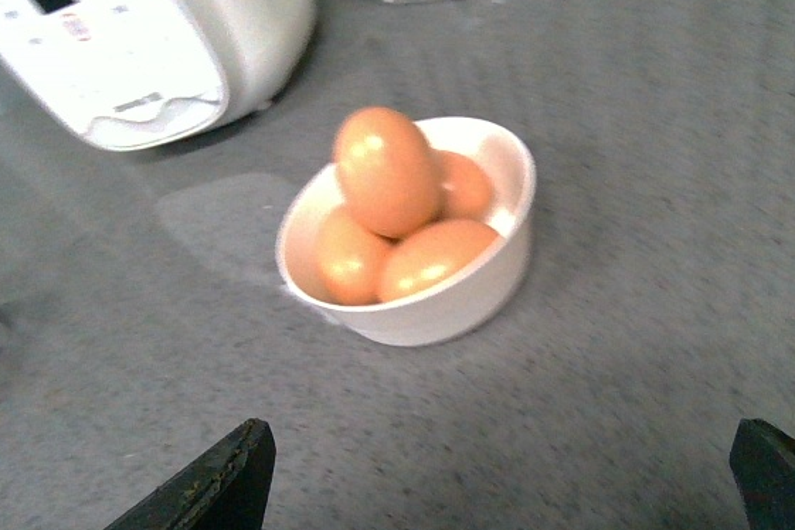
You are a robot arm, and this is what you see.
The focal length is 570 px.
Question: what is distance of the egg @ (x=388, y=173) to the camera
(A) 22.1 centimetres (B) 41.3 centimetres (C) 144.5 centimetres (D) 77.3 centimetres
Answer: A

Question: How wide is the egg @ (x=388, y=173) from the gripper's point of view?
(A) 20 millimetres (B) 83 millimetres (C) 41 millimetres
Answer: C

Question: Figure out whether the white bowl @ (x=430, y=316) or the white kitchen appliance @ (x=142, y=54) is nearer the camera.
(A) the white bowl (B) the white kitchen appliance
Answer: A

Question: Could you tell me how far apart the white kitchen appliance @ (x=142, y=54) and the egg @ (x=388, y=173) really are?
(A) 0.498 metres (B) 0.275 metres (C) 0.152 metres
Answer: B

